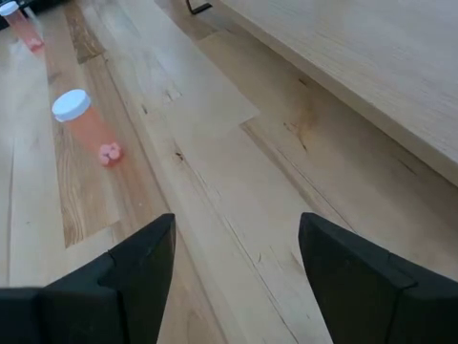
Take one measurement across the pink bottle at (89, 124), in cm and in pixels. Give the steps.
Physical size ≈ 6.6 cm
Opposite edges: (61, 95), (121, 156)
Apparent size = √((121 − 61)² + (156 − 95)²) = 86 px
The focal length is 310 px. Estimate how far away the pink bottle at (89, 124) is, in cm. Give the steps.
Depth = focal length × physical size ÷ apparent size = 310 × 6.6 ÷ 86 = 23.8 cm
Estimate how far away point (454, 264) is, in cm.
14.7
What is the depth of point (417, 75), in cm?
16.6
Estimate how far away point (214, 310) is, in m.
0.165
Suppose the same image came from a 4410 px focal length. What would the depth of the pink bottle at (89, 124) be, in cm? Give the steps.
Depth = focal length × physical size ÷ apparent size = 4410 × 6.6 ÷ 86 = 338.4 cm
